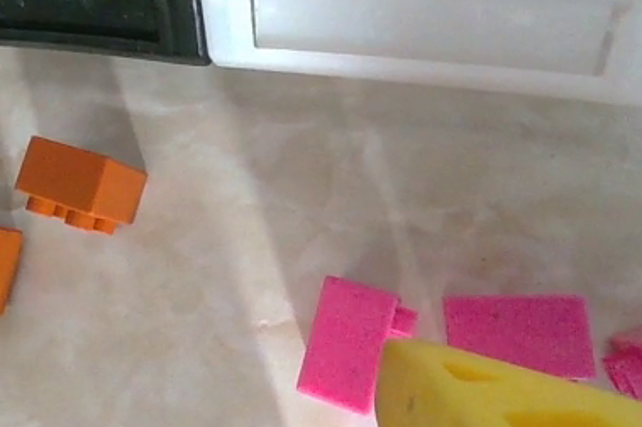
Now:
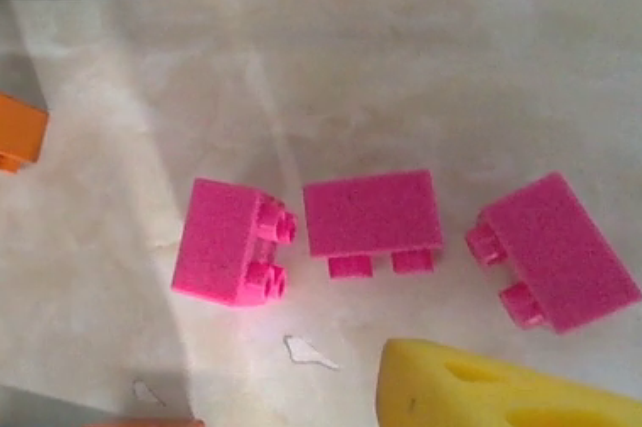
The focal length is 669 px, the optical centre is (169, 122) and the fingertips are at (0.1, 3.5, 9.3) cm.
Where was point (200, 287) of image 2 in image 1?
[329, 391]
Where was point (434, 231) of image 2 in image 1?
[587, 361]
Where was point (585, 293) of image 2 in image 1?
out of view
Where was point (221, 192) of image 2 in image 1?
[352, 292]
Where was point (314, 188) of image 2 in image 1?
[455, 301]
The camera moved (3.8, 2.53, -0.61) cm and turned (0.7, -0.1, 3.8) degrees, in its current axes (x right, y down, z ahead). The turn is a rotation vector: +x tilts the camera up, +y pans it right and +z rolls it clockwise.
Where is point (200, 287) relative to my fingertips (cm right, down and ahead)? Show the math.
Same point in image 1: (329, 391)
Lens distortion: small
Corrected for the turn = (329, 391) rotated by (-0.7, 0.1, -3.8) degrees = (349, 389)
Shift in x = 349 - 200 = 149 px
Pixels from centre = 349 - 169 = 180 px
Depth = (focal length * move right - pixels from centre * move ahead) / shift = (669 * 3.8 - 180 * (-0.61)) / 149 = (2542.2 - (-109.8)) / 149 = 2652 / 149 = 17.8 cm
Right of the camera = (x - centre x) * depth / focal length = (200 - 169) * 17.8 / 669 = 0.8 cm
Down from the camera = (y - centre y) * depth / focal length = (287 - 122) * 17.8 / 669 = 4.4 cm
From the fingertips = (right, down, depth) - fingertips = (0.8, 4.4, 17.8) - (0.1, 3.5, 9.3) = (0.7, 0.9, 8.5) cm
Between the fingers? no
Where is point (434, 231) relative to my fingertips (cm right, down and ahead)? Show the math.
Same point in image 1: (587, 361)
Lens distortion: small
Corrected for the turn = (587, 361) rotated by (-0.7, 0.1, -3.8) degrees = (606, 342)
Shift in x = 606 - 434 = 172 px
Pixels from centre = 606 - 169 = 437 px
Depth = (focal length * move right - pixels from centre * move ahead) / shift = (669 * 3.8 - 437 * (-0.61)) / 172 = (2542.2 - (-266.57)) / 172 = 2808.77 / 172 = 16.3 cm
Right of the camera = (x - centre x) * depth / focal length = (434 - 169) * 16.3 / 669 = 6.5 cm
Down from the camera = (y - centre y) * depth / focal length = (231 - 122) * 16.3 / 669 = 2.7 cm
From the fingertips = (right, down, depth) - fingertips = (6.5, 2.7, 16.3) - (0.1, 3.5, 9.3) = (6.4, -0.8, 7.0) cm
Between the fingers? no
